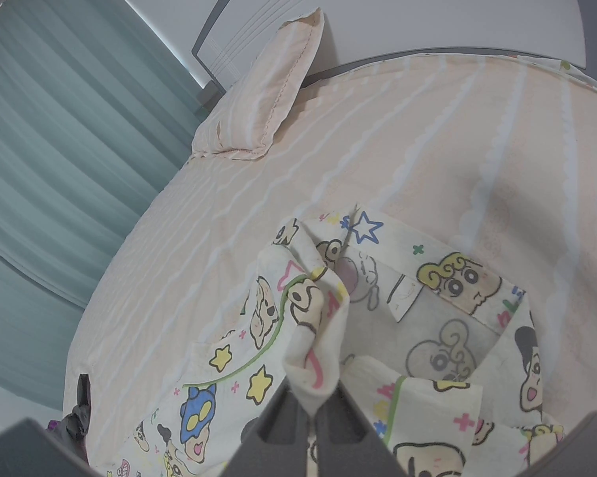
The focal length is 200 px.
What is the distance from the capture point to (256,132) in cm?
40.9

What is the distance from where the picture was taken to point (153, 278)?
1.157 feet

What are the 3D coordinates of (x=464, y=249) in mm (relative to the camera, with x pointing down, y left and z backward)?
(5, -110, -113)

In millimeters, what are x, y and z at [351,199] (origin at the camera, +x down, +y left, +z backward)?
(-38, -51, -193)

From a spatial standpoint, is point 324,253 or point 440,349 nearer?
point 440,349

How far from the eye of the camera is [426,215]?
0.143 m

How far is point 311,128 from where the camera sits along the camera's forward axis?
350 millimetres

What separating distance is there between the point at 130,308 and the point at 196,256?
244 mm

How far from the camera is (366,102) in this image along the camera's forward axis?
0.315m

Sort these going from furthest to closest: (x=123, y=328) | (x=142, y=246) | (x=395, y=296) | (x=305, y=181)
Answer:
1. (x=142, y=246)
2. (x=123, y=328)
3. (x=305, y=181)
4. (x=395, y=296)

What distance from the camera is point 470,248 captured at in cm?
11.1

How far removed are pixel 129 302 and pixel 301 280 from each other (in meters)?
0.485

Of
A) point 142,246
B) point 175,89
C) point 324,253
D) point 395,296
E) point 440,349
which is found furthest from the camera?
point 175,89

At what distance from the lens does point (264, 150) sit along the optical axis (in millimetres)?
390

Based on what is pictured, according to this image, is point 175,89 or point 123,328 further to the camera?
point 175,89

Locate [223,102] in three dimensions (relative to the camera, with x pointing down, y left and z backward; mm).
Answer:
(-551, 301, -723)

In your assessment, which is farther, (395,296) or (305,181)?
(305,181)

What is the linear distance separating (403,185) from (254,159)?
0.309m

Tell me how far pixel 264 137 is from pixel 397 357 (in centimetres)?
43.8

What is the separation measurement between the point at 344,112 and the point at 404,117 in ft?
0.411

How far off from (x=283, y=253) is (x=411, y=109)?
27.8cm

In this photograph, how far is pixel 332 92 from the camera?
1.410ft

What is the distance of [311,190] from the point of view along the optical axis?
0.234 metres
